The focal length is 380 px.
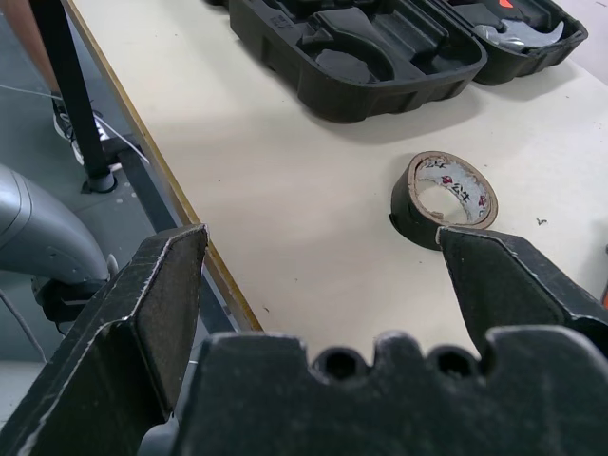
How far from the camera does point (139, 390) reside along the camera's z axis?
0.062m

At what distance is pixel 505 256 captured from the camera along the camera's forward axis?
72 millimetres

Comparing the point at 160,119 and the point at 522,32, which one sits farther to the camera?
the point at 522,32

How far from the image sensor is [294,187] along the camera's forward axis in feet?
0.570

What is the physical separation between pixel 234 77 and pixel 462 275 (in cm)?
17.1

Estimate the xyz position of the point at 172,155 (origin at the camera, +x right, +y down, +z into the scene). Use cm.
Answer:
(-5.7, -3.2, 16.9)

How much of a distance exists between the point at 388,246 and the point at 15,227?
13.61 inches

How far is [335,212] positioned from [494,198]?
80mm

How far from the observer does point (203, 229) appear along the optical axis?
0.106 metres

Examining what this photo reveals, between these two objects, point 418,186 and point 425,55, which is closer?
point 418,186

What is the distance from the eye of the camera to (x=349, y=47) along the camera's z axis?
224 millimetres

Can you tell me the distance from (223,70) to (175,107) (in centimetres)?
4.3

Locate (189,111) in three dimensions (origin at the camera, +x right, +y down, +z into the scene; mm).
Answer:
(-55, -57, 187)

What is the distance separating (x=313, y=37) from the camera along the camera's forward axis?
0.223m

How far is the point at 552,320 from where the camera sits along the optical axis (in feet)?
0.198

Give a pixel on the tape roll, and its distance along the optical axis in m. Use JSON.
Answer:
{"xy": [446, 195], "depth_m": 0.191}

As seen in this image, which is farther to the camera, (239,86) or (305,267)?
(239,86)

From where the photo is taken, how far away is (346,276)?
0.152 m
